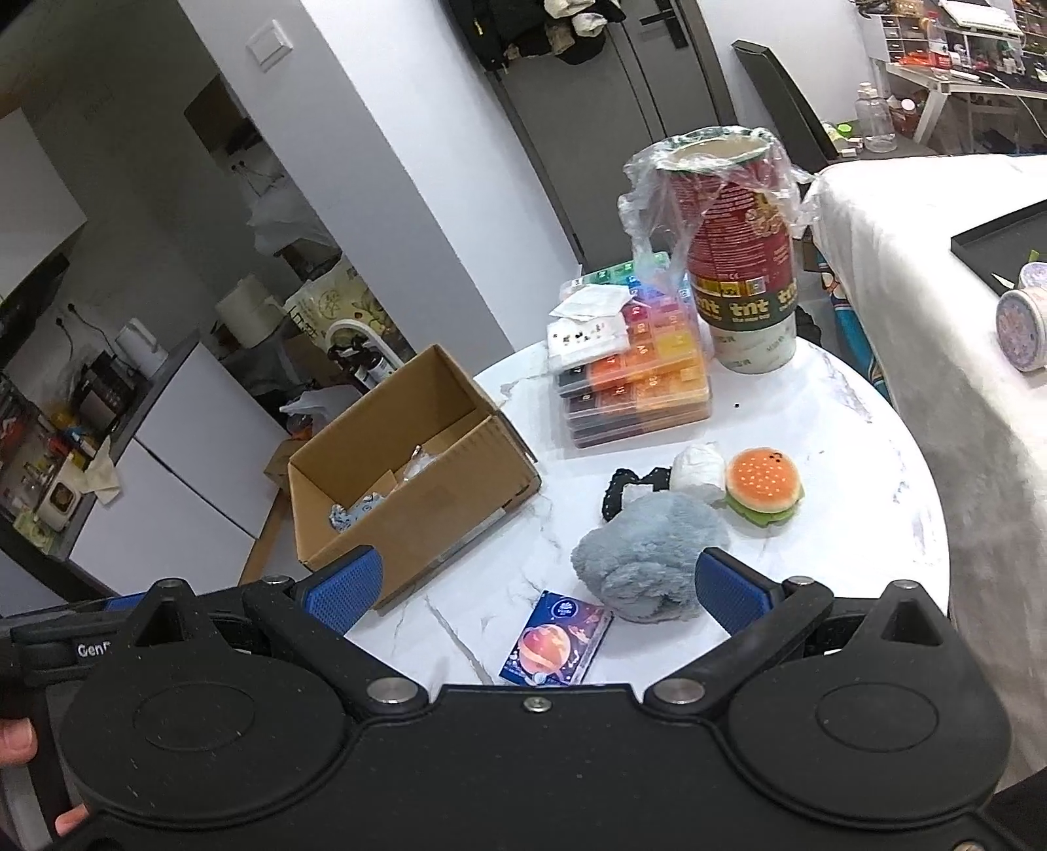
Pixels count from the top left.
(1) How wide should I open the fingers to get around the grey fluffy plush?
Solution: 87 mm
(2) Please identify which of the grey fluffy plush and the cardboard box located at (481, 474) is nearest the camera.
Solution: the grey fluffy plush
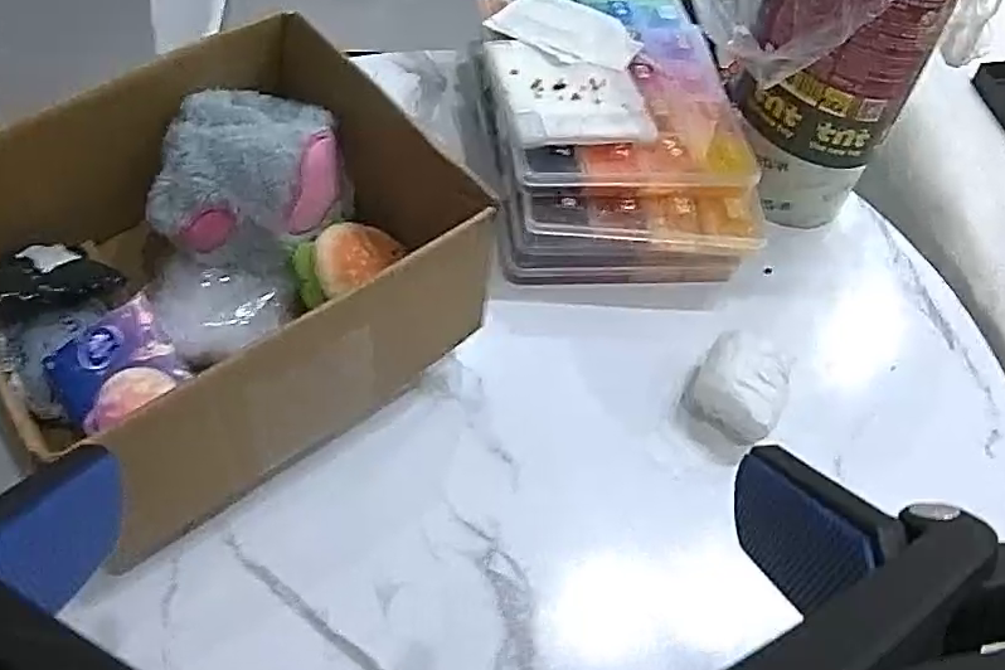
(3) How wide should I open the fingers to get around the fluffy grey toy located at (249, 176)?
Solution: 87 mm
